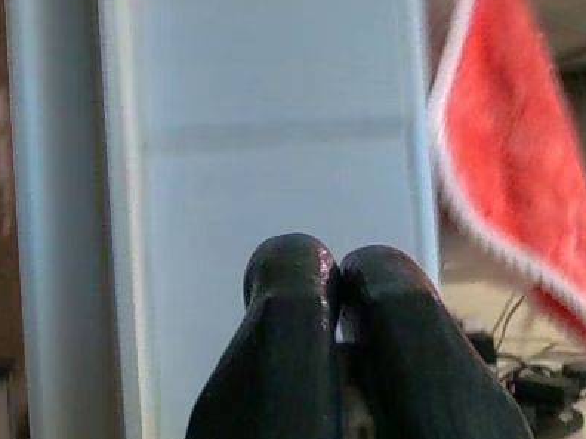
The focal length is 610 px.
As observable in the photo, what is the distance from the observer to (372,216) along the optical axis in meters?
0.286

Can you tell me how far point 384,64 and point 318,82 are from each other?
0.108ft

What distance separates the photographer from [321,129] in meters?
0.287

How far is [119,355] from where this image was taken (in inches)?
10.99

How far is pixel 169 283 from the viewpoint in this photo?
278 millimetres

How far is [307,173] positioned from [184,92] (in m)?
0.070

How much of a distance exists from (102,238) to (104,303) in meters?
0.030

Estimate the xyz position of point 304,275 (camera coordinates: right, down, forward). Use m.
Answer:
(0.001, 0.008, 0.082)

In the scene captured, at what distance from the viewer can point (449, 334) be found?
0.225 feet

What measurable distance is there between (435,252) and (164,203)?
13.0cm

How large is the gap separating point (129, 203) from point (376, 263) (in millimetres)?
205

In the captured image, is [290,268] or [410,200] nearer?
[290,268]

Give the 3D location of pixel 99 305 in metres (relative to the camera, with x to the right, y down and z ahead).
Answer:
(-0.089, 0.039, 0.277)

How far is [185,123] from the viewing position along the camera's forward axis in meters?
0.285

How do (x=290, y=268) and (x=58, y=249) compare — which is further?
(x=58, y=249)

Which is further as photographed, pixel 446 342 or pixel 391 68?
pixel 391 68

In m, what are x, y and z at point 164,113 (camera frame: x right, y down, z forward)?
(-0.061, -0.051, 0.285)

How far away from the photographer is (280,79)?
28.8 centimetres

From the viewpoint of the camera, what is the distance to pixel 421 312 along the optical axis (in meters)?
0.072

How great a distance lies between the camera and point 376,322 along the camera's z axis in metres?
0.072

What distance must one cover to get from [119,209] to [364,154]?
0.117 meters
